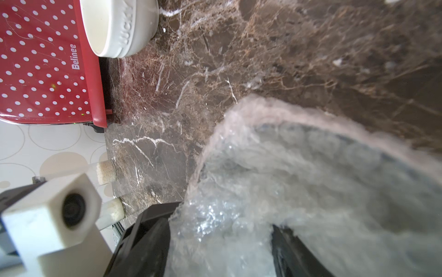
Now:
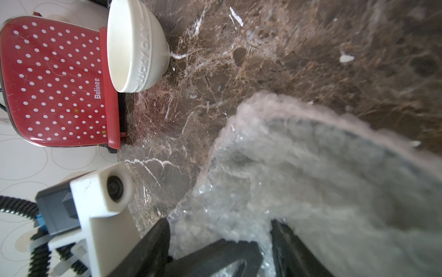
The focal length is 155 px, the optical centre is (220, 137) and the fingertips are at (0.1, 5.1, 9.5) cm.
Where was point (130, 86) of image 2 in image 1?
[111, 51]
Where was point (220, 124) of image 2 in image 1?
[221, 94]
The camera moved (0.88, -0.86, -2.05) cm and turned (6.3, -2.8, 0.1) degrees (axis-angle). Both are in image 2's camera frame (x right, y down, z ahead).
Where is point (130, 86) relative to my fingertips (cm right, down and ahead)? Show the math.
Same point in image 1: (111, 51)
Lens distortion: small, but non-square pixels can throw off triangulation
Depth by eye: about 20.1 cm
Right of the camera: about -11.6 cm
Down from the camera: about -6.2 cm
From the fingertips = (right, down, depth) - fingertips = (-11.6, -6.2, 20.1) - (0.1, 5.1, 9.5) = (-11.7, -11.3, 10.6) cm
Would the fingertips close on that exact spot? no
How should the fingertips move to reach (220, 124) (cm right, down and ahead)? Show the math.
Same point in image 1: (221, 94)
Lens distortion: small, but non-square pixels can throw off triangulation
Depth by eye: about 17.7 cm
Right of the camera = (x - centre x) * depth / focal length = (220 - 220) * 17.7 / 155 = 0.0 cm
Down from the camera = (y - centre y) * depth / focal length = (124 - 137) * 17.7 / 155 = -1.5 cm
From the fingertips = (right, down, depth) - fingertips = (0.0, -1.5, 17.7) - (0.1, 5.1, 9.5) = (-0.1, -6.6, 8.2) cm
Would the fingertips close on that exact spot? no
